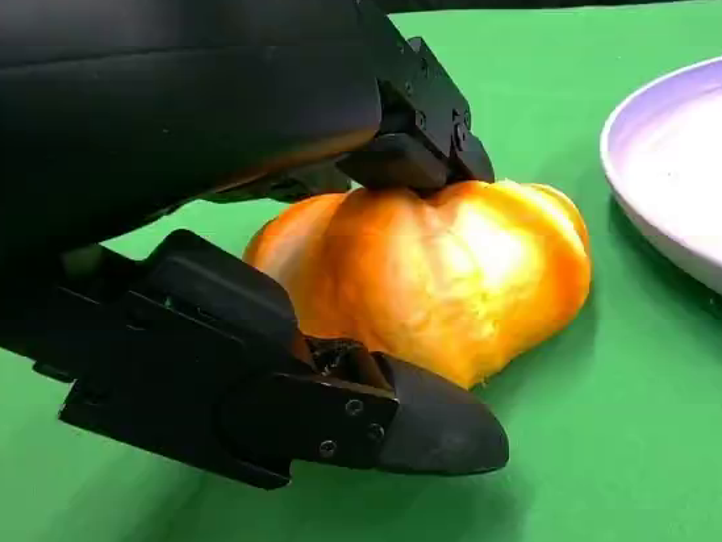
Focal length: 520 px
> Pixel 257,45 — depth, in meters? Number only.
0.070
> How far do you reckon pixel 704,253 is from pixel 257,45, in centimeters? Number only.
12.5
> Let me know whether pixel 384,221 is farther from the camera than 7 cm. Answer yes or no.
yes
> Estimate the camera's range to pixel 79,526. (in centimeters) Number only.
13.3
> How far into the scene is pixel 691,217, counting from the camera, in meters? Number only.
0.177
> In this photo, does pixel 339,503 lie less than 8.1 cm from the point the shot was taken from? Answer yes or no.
no
